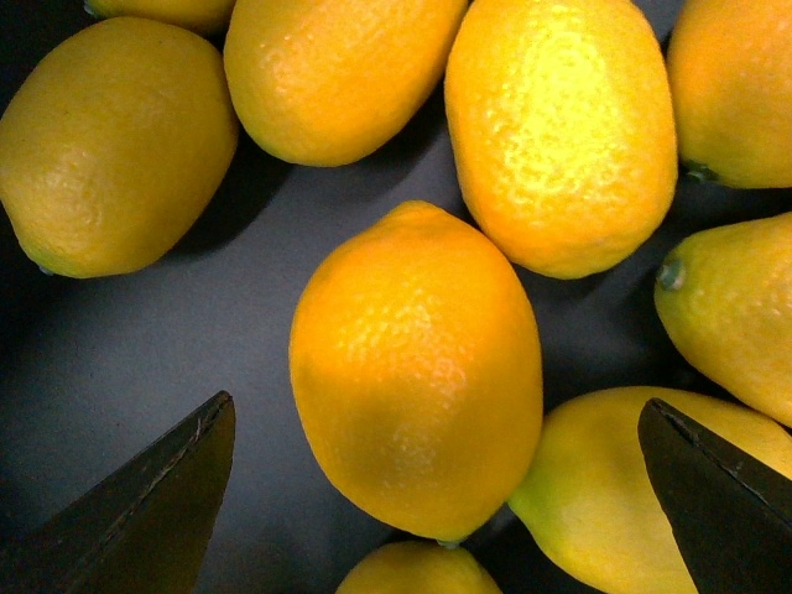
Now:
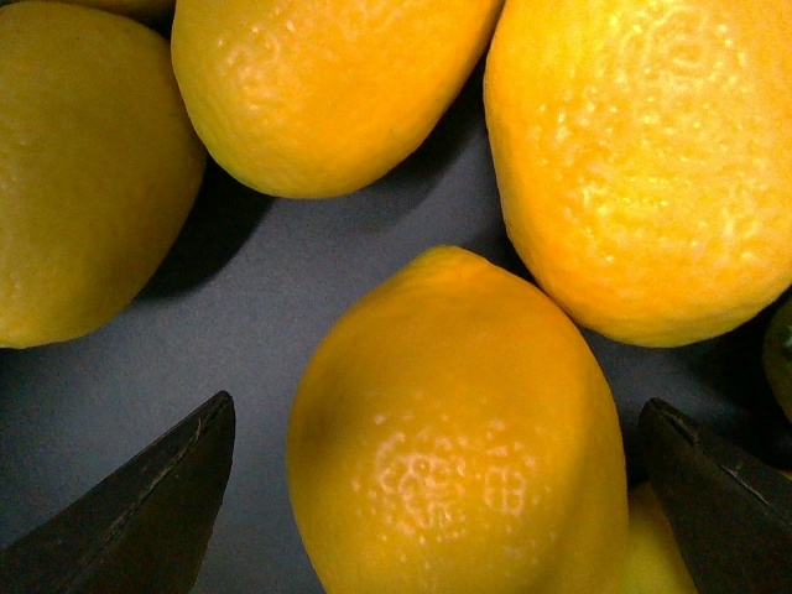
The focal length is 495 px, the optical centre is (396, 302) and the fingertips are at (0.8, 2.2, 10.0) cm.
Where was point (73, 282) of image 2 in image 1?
[138, 219]
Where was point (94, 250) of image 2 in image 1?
[155, 195]
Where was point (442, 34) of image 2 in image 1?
[413, 46]
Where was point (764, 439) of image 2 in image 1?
[667, 374]
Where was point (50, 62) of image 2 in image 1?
[141, 57]
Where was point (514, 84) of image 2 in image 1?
[460, 81]
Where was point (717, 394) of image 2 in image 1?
[630, 339]
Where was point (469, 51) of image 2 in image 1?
[433, 61]
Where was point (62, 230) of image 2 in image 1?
[136, 176]
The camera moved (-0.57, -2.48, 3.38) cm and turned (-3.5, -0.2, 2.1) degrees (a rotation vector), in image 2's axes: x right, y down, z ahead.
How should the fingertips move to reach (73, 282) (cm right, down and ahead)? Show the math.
Same point in image 1: (138, 219)
Lens distortion: small
With the camera's turn undone = (138, 219) rotated by (3.5, 0.2, -2.1) degrees = (134, 197)
Disparity in y = 197 - 282 = -85 px
Pixels from centre = 197 - 302 = -105 px
Depth = (focal length * move down - pixels from centre * move ahead) / disparity = (495 * (-2.48) - (-105) * 3.38) / (-85) = (-1227.6 - (-354.9)) / (-85) = -872.7 / (-85) = 10.3 cm
Right of the camera = (x - centre x) * depth / focal length = (73 - 396) * 10.3 / 495 = -6.7 cm
Down from the camera = (y - centre y) * depth / focal length = (282 - 302) * 10.3 / 495 = -0.4 cm
From the fingertips = (right, down, depth) - fingertips = (-6.7, -0.4, 10.3) - (0.8, 2.2, 10.0) = (-7.5, -2.6, 0.3) cm
Would the fingertips close on that exact spot? no
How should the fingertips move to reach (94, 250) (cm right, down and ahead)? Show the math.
Same point in image 1: (155, 195)
Lens distortion: small
With the camera's turn undone = (155, 195) rotated by (3.5, 0.2, -2.1) degrees = (149, 172)
Disparity in y = 172 - 250 = -78 px
Pixels from centre = 172 - 302 = -130 px
Depth = (focal length * move down - pixels from centre * move ahead) / disparity = (495 * (-2.48) - (-130) * 3.38) / (-78) = (-1227.6 - (-439.4)) / (-78) = -788.2 / (-78) = 10.1 cm
Right of the camera = (x - centre x) * depth / focal length = (94 - 396) * 10.1 / 495 = -6.2 cm
Down from the camera = (y - centre y) * depth / focal length = (250 - 302) * 10.1 / 495 = -1.1 cm
From the fingertips = (right, down, depth) - fingertips = (-6.2, -1.1, 10.1) - (0.8, 2.2, 10.0) = (-7.0, -3.3, 0.1) cm
Would the fingertips close on that exact spot? no
